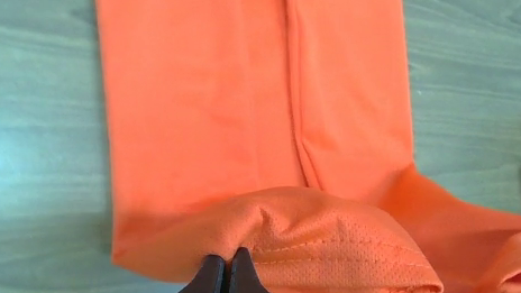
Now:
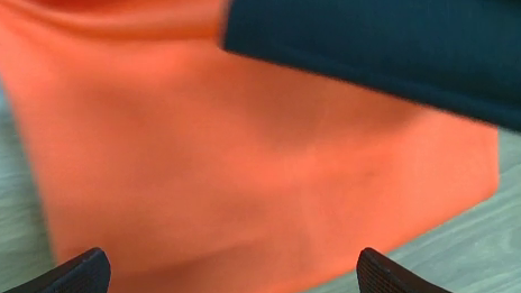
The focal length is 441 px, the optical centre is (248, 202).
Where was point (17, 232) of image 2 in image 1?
[73, 123]
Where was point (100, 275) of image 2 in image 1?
on the gripper
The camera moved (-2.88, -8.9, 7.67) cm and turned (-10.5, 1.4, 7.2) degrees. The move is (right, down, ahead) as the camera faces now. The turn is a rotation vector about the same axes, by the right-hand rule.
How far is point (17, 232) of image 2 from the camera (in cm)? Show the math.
Match in image 1: (73, 123)
Lens distortion: small
Corrected for the turn = (73, 123) rotated by (10.5, -1.4, -7.2) degrees = (37, 60)
Parallax in y = 60 - 232 = -172 px
Pixels from centre = 60 - 202 = -142 px
Depth = (focal length · move down - pixels from centre · move ahead) / parallax = (441 · (-8.9) - (-142) · 7.67) / (-172) = (-3924.9 - (-1089.14)) / (-172) = -2835.76 / (-172) = 16.5 cm
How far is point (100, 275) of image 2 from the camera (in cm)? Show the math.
Match in image 1: it moves with the camera, so can't triangulate
Depth by eye ≈ 14.1 cm
